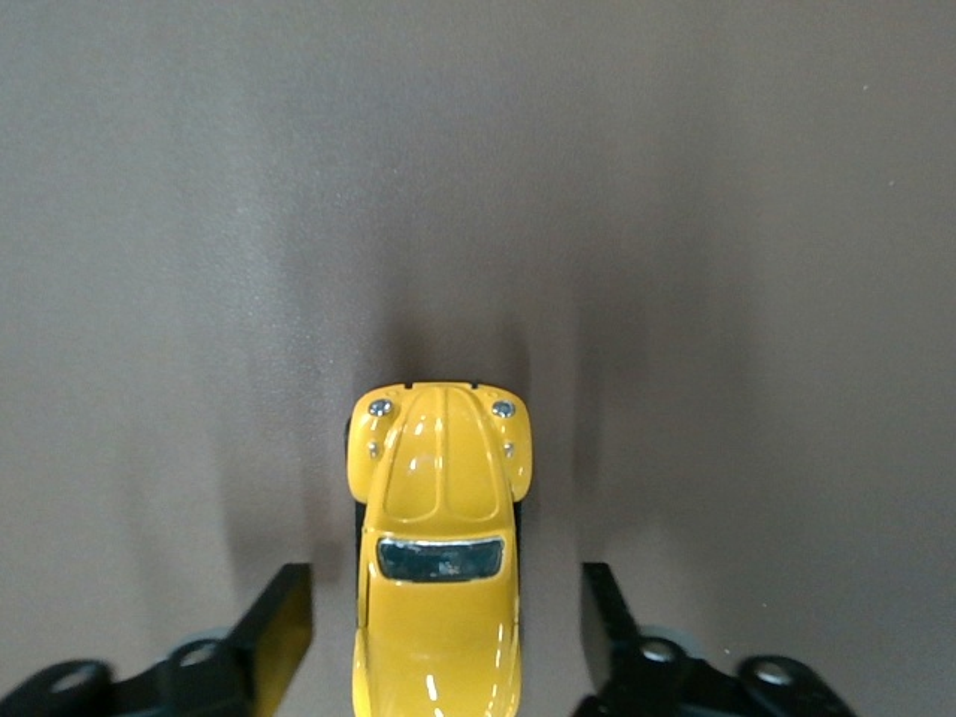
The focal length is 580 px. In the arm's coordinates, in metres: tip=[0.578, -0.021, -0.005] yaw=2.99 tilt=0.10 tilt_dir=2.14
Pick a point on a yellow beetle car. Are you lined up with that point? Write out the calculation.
Yellow beetle car: at (436, 554)
Spot straight below the gripper: (446, 583)
Offset right in the image: about -0.002 m
Offset up in the image: about 0.024 m
Image right, in the arm's axes = (cos(yaw), sin(yaw)) = (cos(2.99), sin(2.99)) = (-0.989, 0.151)
Image up, in the arm's axes = (-sin(yaw), cos(yaw)) = (-0.151, -0.989)
Move = offset right * image right + offset up * image up = -0.002 * (-0.989, 0.151) + 0.024 * (-0.151, -0.989) = (-0.002, -0.024) m
New position = tip + move = (0.578, -0.021) + (-0.002, -0.024) = (0.576, -0.045) m
Distance to move = sqrt((-0.002)^2 + (-0.024)^2) = 0.024 m
Lined up (within 0.02 m)? 0.024 >= 0.02, so no
